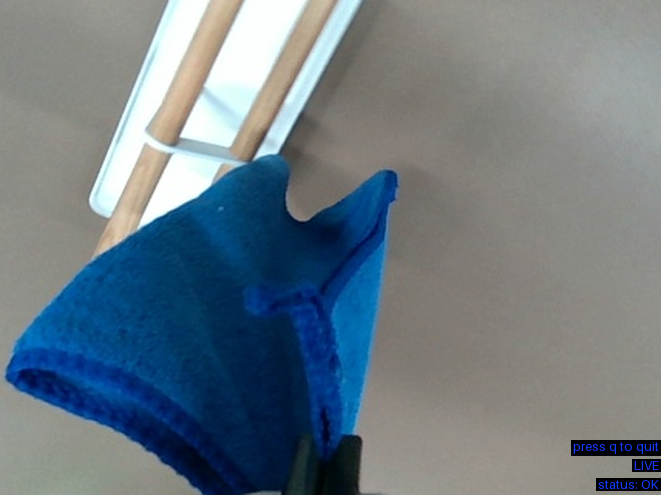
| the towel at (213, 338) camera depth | 6.8 in. |
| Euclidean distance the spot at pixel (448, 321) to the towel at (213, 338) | 15.3 in. |
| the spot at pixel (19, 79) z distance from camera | 16.5 in. |
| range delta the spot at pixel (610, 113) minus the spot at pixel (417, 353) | -3.6 in. |
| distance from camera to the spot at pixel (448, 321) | 21.0 in. |
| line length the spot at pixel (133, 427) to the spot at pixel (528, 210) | 16.0 in. |
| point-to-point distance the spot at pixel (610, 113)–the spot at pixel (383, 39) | 7.4 in. |
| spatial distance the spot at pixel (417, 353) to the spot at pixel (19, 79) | 15.1 in. |
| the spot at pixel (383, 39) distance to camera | 16.6 in. |
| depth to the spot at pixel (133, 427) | 6.0 in. |
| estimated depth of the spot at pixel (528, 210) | 19.3 in. |
